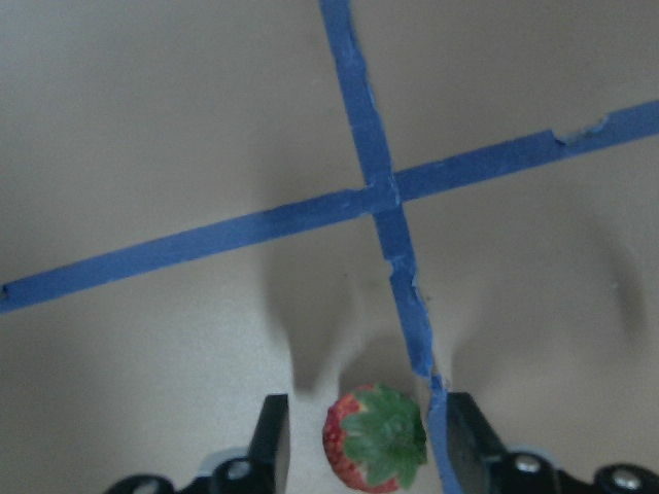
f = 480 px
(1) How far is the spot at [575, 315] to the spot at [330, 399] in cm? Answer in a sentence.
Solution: The vector from the spot at [575, 315] to the spot at [330, 399] has a length of 8.4 centimeters.
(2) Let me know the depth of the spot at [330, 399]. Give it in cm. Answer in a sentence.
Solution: Relative to the camera, the spot at [330, 399] sits at a depth of 16.3 centimeters.
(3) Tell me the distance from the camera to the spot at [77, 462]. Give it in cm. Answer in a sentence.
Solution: From the lens, the spot at [77, 462] is about 17.5 centimeters away.
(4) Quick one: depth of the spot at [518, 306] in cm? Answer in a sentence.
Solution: From the viewpoint of this photo, the spot at [518, 306] is 15.3 centimeters away.
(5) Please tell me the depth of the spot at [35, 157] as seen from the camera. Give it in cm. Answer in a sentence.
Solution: The z-distance from the camera to the spot at [35, 157] is 15.9 centimeters.
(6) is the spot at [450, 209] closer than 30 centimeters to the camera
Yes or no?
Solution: Yes
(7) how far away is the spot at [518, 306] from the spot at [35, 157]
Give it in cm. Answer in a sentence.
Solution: The distance separating the spot at [35, 157] and the spot at [518, 306] is roughly 16.6 centimeters.
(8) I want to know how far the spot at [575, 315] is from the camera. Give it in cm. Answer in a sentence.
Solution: The distance between the camera and the spot at [575, 315] comes out to 15.2 centimeters.
